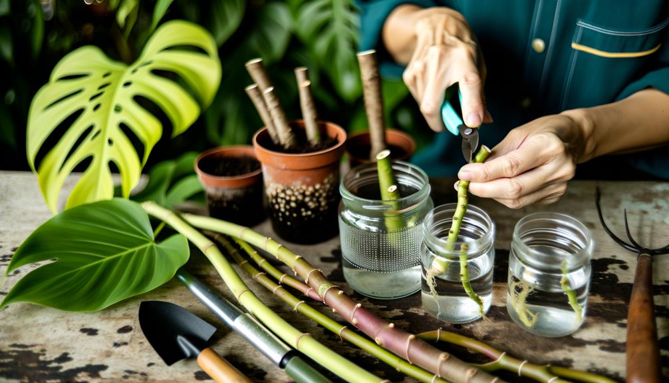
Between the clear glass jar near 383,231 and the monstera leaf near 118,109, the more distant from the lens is the monstera leaf.
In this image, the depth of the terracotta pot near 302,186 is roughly eighty-four centimetres.
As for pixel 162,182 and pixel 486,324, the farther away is pixel 162,182.
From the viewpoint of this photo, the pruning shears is seventy-seven centimetres away.
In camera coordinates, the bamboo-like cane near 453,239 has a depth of seventy-three centimetres.
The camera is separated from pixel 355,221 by seventy-nine centimetres.
